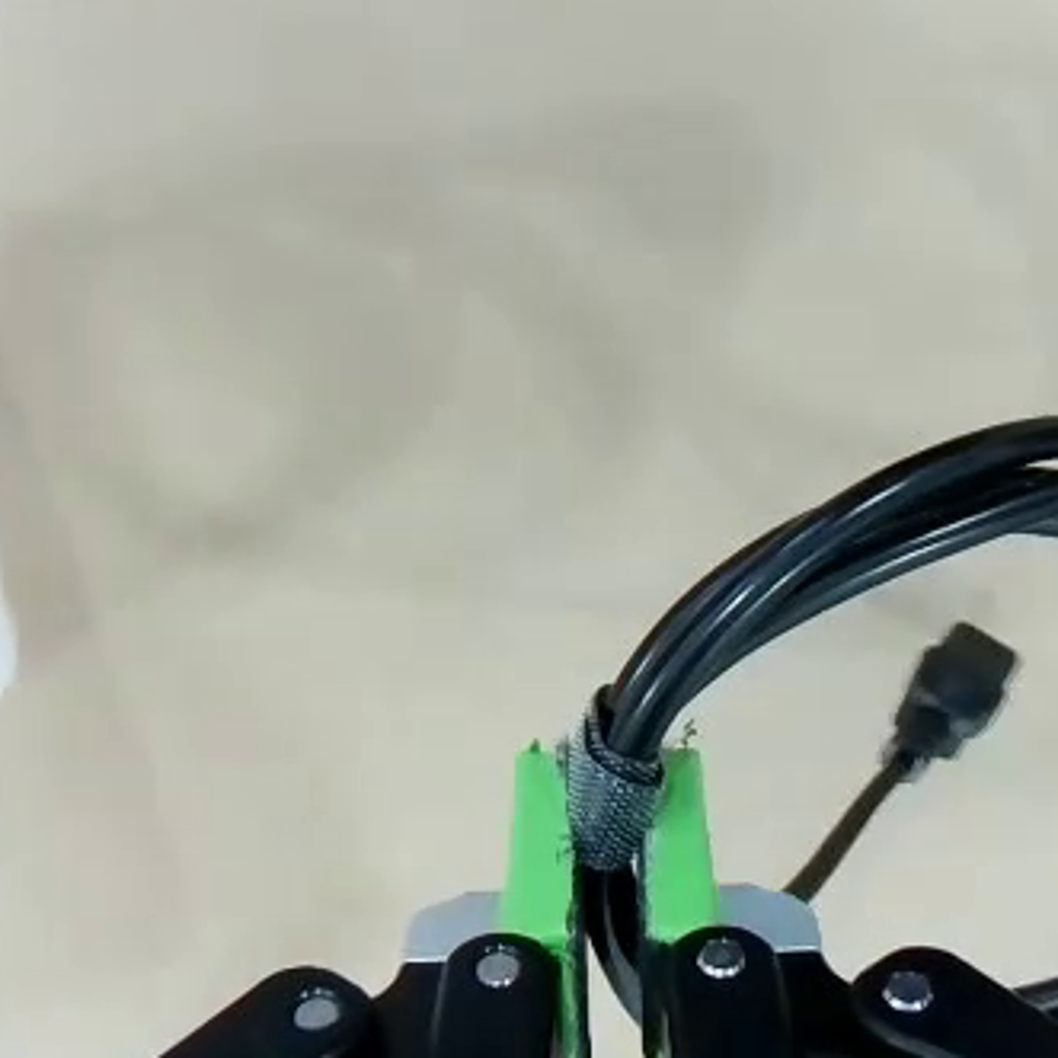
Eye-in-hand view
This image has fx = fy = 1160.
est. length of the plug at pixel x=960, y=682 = 4.8 cm
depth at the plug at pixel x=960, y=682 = 32.3 cm
